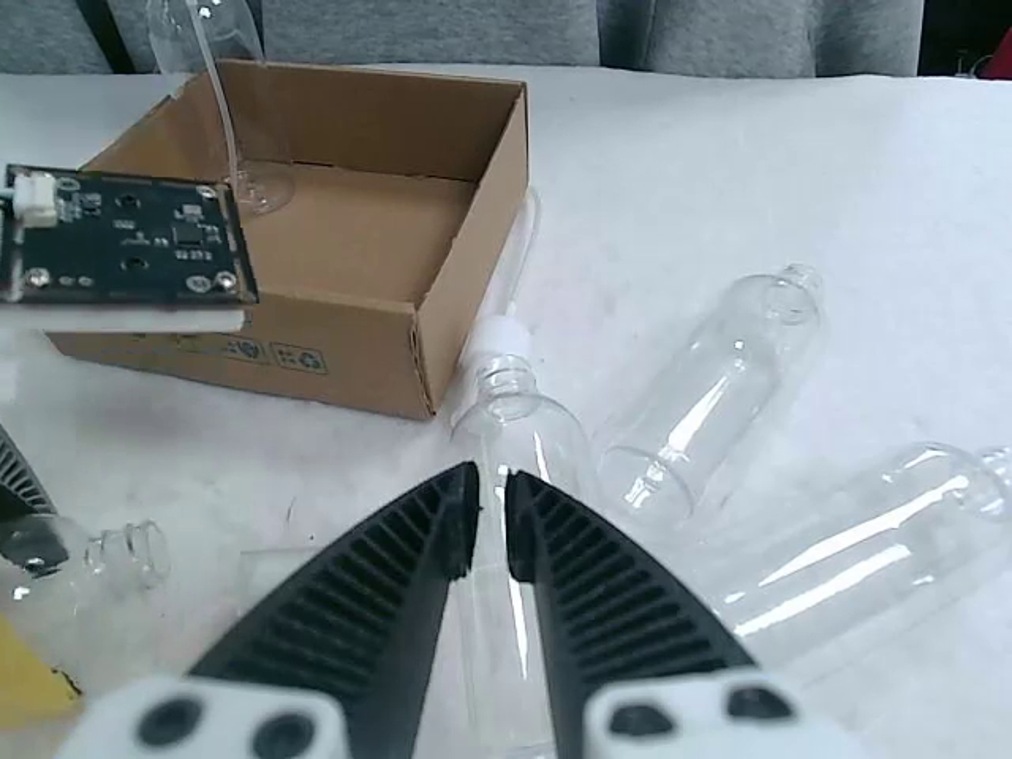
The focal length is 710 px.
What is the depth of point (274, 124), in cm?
39.7
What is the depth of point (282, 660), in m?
0.085
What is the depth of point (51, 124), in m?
0.465
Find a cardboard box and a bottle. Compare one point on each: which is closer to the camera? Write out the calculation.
Cardboard box: at (373, 268), depth ≈ 35.3 cm
Bottle: at (666, 446), depth ≈ 26.8 cm
Compare the depths: 26.8 < 35.3
Closer: bottle
